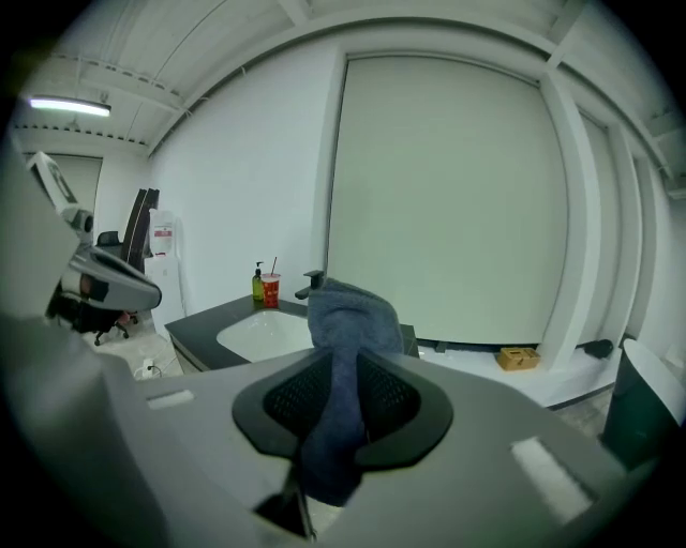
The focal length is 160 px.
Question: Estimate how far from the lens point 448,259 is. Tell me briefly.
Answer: It's 73.6 cm away.

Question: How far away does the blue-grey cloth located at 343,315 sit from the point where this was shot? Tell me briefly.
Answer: The camera is 11.2 cm from the blue-grey cloth located at 343,315.

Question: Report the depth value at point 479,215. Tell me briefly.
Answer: Somewhere near 65.7 cm.

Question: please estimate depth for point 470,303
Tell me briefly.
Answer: Close to 73.4 cm.

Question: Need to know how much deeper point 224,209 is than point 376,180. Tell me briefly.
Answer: It's 12.5 cm farther away.

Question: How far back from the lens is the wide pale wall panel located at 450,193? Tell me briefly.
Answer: It's roughly 68.1 cm from the lens.

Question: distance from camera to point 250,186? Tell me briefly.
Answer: It's roughly 81.2 cm from the lens.

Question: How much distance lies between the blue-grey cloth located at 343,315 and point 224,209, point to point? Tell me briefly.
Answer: About 124.2 cm apart.

